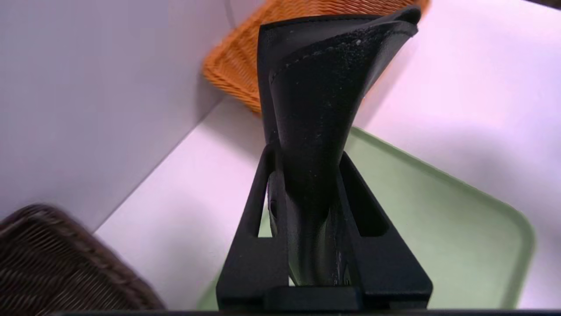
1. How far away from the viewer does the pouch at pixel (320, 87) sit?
about 8.5 cm
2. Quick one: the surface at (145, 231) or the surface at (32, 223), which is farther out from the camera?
the surface at (145, 231)
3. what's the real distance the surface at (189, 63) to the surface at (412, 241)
about 34.3 cm
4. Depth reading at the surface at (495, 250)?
about 31.3 cm
